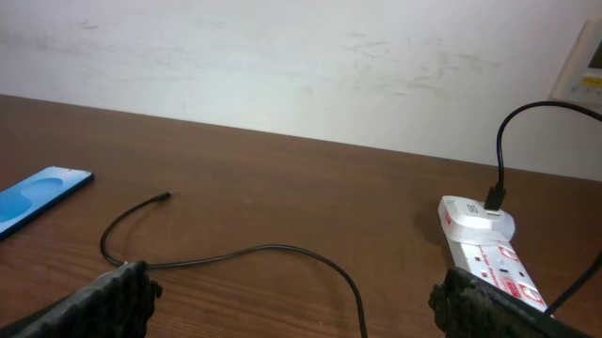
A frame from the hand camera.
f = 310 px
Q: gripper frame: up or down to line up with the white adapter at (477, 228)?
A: Down
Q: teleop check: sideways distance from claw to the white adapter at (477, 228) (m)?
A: Right 0.195 metres
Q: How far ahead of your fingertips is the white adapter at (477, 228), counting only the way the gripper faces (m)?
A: 0.205 metres
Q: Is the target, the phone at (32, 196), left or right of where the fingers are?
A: Left
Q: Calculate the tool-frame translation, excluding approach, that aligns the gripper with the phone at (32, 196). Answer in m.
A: Left 0.339 metres, down 0.121 metres
